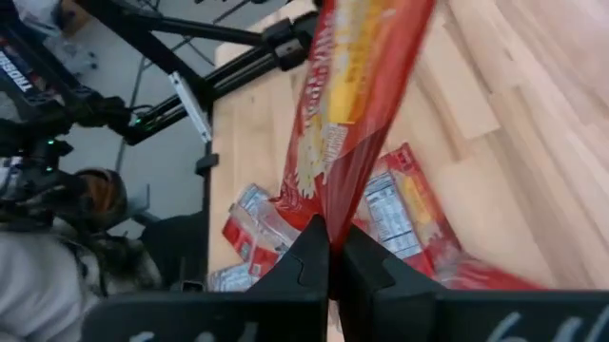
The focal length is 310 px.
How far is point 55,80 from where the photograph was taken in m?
0.631

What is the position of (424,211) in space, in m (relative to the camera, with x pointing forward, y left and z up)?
(0.366, -0.146, -0.046)

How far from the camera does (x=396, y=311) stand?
1.99 inches

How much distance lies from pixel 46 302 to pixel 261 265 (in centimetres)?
52.6

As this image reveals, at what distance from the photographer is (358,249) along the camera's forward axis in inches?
3.02

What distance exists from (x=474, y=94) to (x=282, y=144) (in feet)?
1.007

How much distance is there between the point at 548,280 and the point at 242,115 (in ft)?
1.805

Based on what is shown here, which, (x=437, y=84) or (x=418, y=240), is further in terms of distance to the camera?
(x=437, y=84)

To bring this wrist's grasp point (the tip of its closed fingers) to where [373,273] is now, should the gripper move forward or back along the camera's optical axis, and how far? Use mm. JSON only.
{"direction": "back", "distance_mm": 45}

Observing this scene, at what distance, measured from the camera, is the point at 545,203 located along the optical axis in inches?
12.99

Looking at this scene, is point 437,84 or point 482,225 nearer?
point 482,225

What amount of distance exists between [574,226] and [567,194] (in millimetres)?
35

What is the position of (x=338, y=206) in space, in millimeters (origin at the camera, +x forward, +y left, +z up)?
(85, -10, -9)

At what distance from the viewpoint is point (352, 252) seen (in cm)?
7.6

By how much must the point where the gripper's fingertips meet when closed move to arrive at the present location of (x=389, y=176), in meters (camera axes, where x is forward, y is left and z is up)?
(0.286, -0.102, 0.014)

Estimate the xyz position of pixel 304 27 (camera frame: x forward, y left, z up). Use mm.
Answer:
(560, -3, 267)

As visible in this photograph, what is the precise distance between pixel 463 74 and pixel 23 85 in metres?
0.814

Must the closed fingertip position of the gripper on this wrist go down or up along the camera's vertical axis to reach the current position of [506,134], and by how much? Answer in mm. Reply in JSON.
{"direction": "up", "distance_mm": 66}

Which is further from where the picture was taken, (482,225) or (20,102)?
(20,102)

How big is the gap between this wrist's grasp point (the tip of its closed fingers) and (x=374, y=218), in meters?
0.287

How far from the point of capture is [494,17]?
1.467 ft

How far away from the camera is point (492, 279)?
307mm

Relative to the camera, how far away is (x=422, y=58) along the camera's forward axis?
0.481 metres

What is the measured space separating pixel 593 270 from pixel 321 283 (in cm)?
36.6

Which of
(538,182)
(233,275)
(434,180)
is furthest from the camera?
(233,275)

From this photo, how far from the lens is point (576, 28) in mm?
385

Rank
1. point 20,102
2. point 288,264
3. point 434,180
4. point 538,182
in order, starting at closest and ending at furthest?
point 288,264 → point 538,182 → point 434,180 → point 20,102
